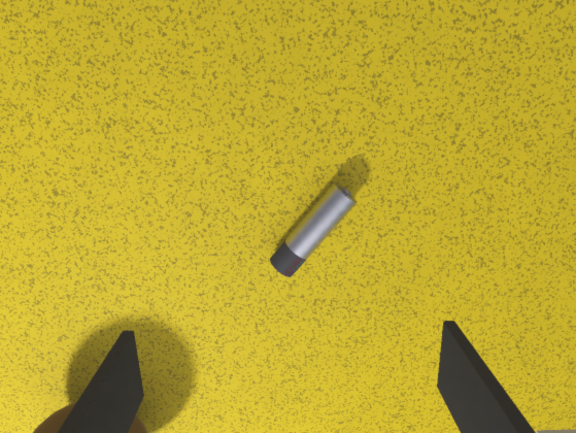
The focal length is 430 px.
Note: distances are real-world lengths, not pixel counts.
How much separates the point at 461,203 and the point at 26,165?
0.689ft

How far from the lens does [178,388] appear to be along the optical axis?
0.250 metres

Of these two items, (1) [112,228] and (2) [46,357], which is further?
(2) [46,357]

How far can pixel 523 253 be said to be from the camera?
0.220 meters

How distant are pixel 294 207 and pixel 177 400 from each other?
140mm

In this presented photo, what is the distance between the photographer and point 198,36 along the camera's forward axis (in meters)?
0.184

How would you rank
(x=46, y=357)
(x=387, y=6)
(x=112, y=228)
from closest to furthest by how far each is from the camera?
(x=387, y=6)
(x=112, y=228)
(x=46, y=357)

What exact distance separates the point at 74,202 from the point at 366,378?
0.186 metres

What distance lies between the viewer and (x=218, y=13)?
181 millimetres

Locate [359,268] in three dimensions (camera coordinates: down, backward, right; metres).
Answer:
(0.027, -0.223, 0.037)

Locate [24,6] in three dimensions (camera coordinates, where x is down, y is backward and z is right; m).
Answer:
(-0.087, -0.179, -0.110)

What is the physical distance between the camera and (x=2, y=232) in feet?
0.705

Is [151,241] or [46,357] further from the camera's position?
[46,357]

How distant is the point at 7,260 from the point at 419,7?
23.1 centimetres

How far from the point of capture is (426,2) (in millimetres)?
179

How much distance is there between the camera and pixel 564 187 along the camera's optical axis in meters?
0.208

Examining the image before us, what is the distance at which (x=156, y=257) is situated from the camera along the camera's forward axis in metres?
0.220
